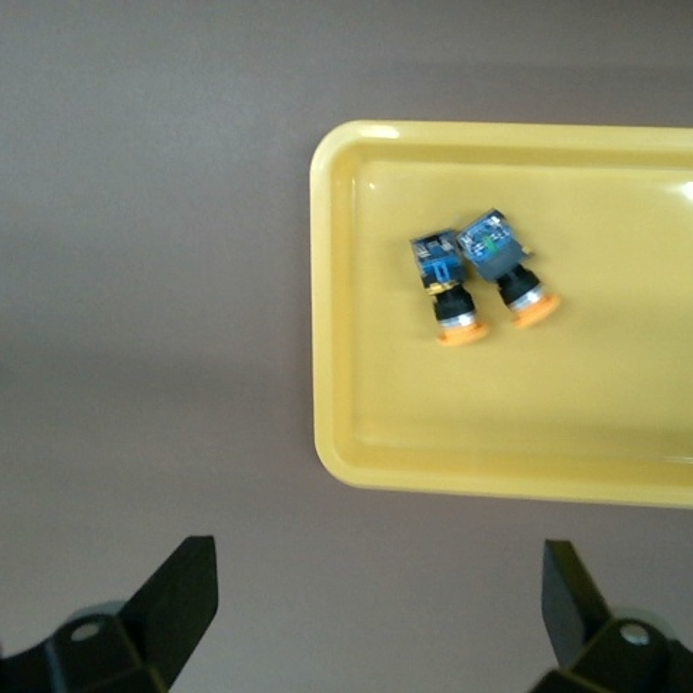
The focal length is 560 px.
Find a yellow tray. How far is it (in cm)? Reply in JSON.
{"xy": [534, 484], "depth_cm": 42.5}
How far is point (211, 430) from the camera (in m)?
0.46
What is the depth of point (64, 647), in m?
0.10
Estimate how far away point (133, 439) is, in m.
0.47
